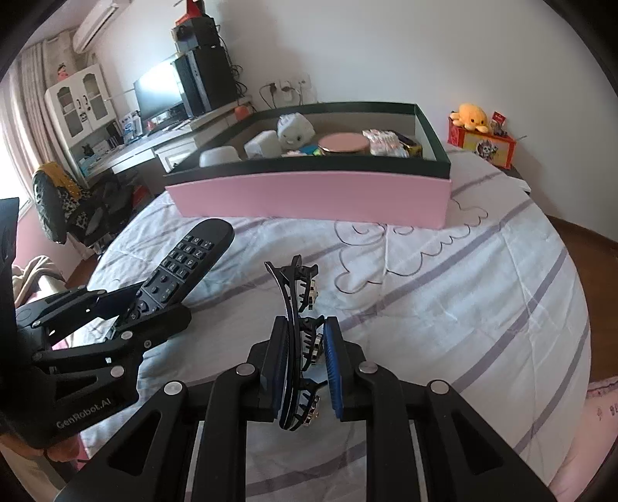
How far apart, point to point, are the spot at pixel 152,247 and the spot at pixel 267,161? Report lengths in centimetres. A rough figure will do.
16 cm.

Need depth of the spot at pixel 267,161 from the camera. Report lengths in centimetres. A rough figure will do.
18 cm.

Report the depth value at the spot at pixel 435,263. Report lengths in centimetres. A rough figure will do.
15 cm.

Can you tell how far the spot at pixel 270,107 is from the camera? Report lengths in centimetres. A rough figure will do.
113 cm.

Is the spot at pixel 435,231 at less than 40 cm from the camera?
Yes.

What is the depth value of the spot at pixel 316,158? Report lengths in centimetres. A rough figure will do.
16 cm.

